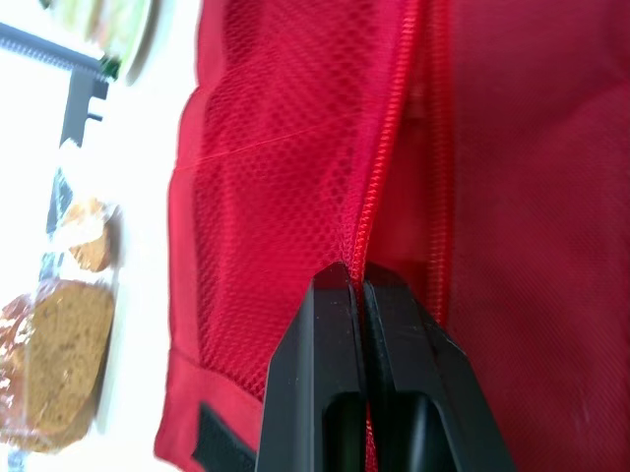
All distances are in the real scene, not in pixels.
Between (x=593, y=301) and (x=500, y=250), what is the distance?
0.069 feet

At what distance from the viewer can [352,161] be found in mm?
103

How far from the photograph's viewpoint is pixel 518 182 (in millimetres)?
89

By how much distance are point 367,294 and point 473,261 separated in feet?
0.103

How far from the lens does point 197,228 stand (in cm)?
15.2

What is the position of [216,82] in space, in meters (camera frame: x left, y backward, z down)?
(0.041, -0.158, -0.064)

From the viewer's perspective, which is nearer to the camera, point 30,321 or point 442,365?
point 442,365

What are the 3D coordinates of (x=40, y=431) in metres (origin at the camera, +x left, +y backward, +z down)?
(0.184, -0.256, 0.129)

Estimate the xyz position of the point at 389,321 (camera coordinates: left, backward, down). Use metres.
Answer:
(-0.013, -0.066, 0.014)

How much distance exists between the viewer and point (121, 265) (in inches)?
11.26

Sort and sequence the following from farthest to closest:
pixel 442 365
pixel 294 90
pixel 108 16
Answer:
pixel 108 16 → pixel 294 90 → pixel 442 365

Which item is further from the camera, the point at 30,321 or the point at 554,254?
the point at 30,321

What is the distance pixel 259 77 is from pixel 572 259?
11.3cm

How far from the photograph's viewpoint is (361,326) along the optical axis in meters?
0.072

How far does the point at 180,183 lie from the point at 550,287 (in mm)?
136

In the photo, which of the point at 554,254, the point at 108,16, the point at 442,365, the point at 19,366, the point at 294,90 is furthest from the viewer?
the point at 108,16

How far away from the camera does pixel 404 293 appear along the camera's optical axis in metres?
0.072

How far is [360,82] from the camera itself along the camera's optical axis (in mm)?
105

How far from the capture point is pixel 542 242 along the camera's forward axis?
0.087 metres

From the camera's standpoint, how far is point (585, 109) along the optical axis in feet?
0.295

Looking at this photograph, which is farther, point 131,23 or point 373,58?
point 131,23
